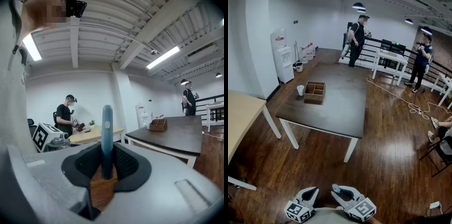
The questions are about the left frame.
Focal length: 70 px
If you stretched a string from the surface at (135, 78) straight to the surface at (53, 78), how long would it be? (Unit: m) Roughly is fine.

As the crow flies, the surface at (135, 78) to the surface at (53, 78) is 3.2 metres.

If you stretched a string from the surface at (85, 128) straight to the blue utility knife at pixel (106, 131), how long would it be? (Unit: m) Roughly is fine.

As the crow flies, the surface at (85, 128) to the blue utility knife at pixel (106, 131) is 1.9 metres.

If you stretched a string from the surface at (143, 123) straight to the surface at (126, 109), how long would it be? (Unit: m) Roughly is fine.

As the crow flies, the surface at (143, 123) to the surface at (126, 109) is 0.8 metres.

If you stretched a string from the surface at (141, 78) straight to the surface at (140, 59), how long would it be? (Unit: m) Roughly is fine.

As the crow flies, the surface at (141, 78) to the surface at (140, 59) is 0.9 metres.

For this image, determine the depth of the surface at (140, 59). (Unit: m) Roughly is fine.

The distance between the lens and the surface at (140, 59) is 2.1 metres.

I need to know: is the blue utility knife at pixel (106, 131) nearer the camera than the surface at (126, 109) is?

yes

Pick the nearer of the surface at (143, 123) and the surface at (135, 78).

Of the surface at (143, 123) and the surface at (135, 78), nearest the camera position is the surface at (143, 123).

